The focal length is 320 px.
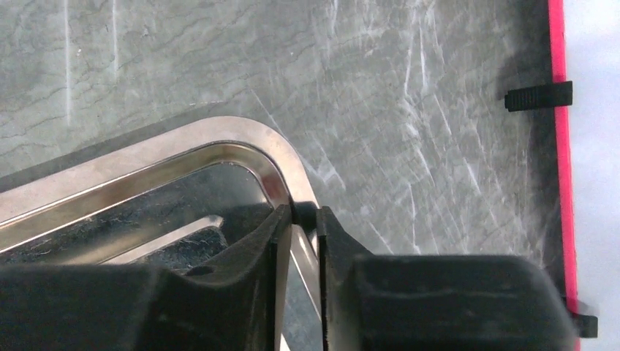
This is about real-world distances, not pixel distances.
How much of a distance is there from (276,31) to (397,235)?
0.13m

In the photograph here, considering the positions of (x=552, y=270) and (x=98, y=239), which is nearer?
(x=98, y=239)

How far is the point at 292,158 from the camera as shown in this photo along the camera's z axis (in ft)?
0.50

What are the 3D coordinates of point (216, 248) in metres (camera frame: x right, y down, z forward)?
(-0.047, 0.035, 0.149)

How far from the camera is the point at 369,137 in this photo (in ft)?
0.57

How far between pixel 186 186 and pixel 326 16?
10.8 centimetres

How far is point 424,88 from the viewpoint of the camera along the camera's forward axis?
182 mm

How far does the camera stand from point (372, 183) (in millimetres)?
175

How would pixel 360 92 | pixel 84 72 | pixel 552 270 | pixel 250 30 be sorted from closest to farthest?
pixel 84 72, pixel 250 30, pixel 360 92, pixel 552 270

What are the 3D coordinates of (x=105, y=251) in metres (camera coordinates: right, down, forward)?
(-0.090, 0.033, 0.134)

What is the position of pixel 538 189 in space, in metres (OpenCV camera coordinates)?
(0.155, 0.010, 0.219)

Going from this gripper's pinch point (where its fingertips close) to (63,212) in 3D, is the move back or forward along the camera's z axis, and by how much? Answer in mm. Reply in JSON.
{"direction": "back", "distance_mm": 23}

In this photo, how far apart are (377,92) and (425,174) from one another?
0.184 ft

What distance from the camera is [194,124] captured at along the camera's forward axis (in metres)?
0.14

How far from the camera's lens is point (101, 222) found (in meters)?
0.13

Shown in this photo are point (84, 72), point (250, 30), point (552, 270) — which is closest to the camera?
point (84, 72)

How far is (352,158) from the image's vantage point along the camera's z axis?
6.70 inches

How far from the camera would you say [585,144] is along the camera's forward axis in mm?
175

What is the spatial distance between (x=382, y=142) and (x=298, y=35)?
71 mm

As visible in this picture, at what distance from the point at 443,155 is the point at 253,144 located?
0.11m

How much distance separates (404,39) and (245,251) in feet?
0.48

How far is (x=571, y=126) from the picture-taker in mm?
177

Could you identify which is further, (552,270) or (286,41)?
(552,270)

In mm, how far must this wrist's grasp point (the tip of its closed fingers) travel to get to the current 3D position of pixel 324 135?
43

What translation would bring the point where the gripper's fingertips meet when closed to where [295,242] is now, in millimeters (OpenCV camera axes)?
(-4, 16, 11)

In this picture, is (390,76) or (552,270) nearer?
(390,76)

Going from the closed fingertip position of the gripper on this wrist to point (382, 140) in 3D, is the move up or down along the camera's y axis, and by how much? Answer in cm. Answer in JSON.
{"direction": "up", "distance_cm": 3.7}
